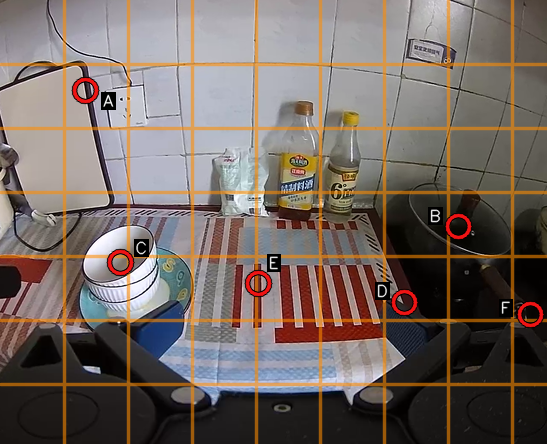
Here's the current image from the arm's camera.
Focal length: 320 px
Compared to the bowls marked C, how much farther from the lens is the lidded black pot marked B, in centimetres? about 9.2 cm
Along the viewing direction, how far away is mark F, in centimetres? about 56.0 cm
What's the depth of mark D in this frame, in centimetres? about 53.0 cm
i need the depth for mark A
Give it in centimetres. about 54.8 cm
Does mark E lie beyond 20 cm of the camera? yes
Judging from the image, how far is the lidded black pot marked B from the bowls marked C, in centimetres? about 61.3 cm
